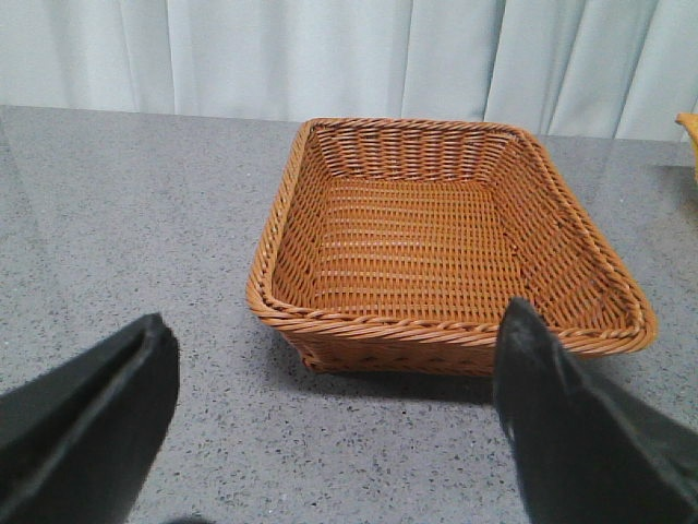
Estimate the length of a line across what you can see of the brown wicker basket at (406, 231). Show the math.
Physical size ≈ 24.4 cm
Edges: (260, 242), (613, 251)
Apparent size = √((613 − 260)² + (251 − 242)²) = 353 px
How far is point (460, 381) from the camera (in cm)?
35.2
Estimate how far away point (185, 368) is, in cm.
35.1
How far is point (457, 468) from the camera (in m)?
0.30
